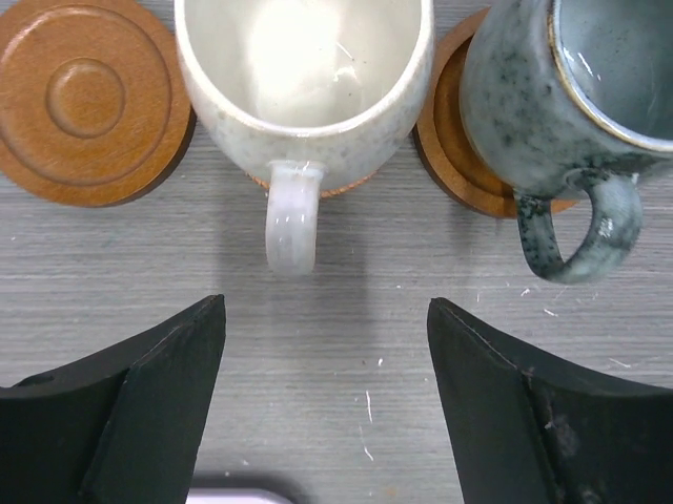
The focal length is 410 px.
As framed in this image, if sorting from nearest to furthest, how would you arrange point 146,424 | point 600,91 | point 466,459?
1. point 146,424
2. point 466,459
3. point 600,91

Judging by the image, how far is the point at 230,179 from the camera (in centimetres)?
21.8

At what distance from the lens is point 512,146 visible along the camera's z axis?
0.15 meters

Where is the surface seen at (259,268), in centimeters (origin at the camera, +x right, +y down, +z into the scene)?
(-3.8, 0.6, 21.9)

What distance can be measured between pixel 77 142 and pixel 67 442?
191 mm

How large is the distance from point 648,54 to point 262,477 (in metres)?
0.28

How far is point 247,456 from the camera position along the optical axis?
22.2 cm

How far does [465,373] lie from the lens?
108 millimetres

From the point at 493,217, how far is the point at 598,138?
94 millimetres

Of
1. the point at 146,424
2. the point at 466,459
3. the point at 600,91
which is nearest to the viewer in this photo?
the point at 146,424

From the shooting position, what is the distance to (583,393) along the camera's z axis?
6.0 centimetres

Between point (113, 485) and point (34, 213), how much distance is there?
195 millimetres

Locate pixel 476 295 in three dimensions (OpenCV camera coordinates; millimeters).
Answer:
(78, 21, 221)

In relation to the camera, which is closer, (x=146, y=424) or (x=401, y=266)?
(x=146, y=424)

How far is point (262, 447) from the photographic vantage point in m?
0.22

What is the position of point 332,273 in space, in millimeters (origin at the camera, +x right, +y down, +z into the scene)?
(1, 9, 220)

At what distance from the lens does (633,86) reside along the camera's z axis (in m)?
0.19

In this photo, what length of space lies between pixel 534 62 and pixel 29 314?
0.26 m

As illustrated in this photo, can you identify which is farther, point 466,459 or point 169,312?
point 169,312

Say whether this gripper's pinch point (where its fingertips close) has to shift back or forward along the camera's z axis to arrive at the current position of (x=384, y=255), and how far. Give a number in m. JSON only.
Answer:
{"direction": "forward", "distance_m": 0.070}

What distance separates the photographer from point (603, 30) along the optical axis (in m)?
0.19

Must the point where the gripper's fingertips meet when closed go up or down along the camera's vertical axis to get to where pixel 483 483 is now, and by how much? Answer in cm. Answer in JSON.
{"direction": "down", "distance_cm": 3.6}

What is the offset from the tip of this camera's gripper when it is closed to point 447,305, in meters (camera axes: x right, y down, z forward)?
(0.039, -0.002, -0.017)

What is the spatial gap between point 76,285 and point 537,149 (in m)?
0.23

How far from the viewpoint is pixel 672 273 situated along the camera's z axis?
0.22 m

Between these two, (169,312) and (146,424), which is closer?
(146,424)

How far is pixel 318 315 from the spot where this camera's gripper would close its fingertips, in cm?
7.2
